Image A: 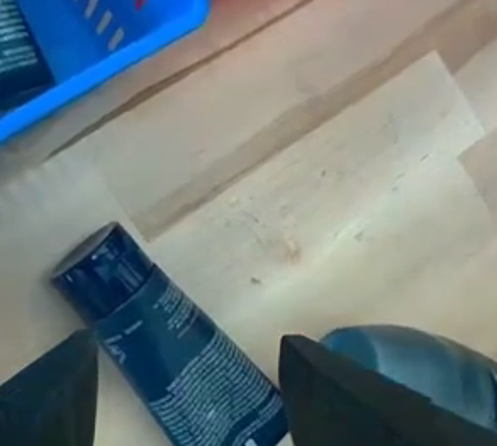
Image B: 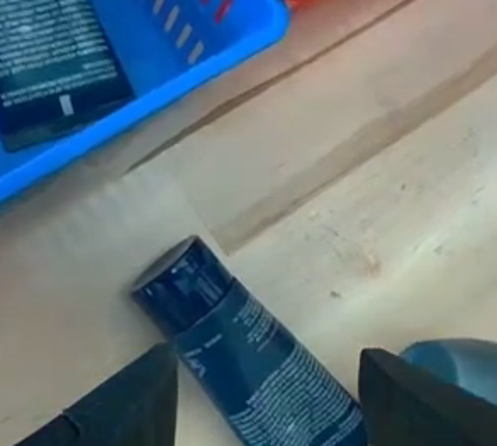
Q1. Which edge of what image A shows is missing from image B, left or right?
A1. Right.

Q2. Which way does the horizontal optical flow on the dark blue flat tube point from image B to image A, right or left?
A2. Left.

